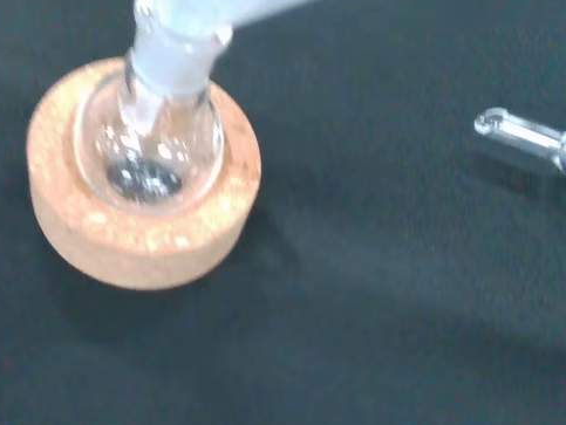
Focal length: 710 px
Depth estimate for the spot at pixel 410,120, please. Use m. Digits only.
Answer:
0.321
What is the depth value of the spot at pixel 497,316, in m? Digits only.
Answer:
0.282
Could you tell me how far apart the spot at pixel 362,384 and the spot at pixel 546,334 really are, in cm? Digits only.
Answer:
8.2
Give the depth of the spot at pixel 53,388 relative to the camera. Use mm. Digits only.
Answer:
224
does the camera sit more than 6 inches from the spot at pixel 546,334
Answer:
Yes.
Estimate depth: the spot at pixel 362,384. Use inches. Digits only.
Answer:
10.0
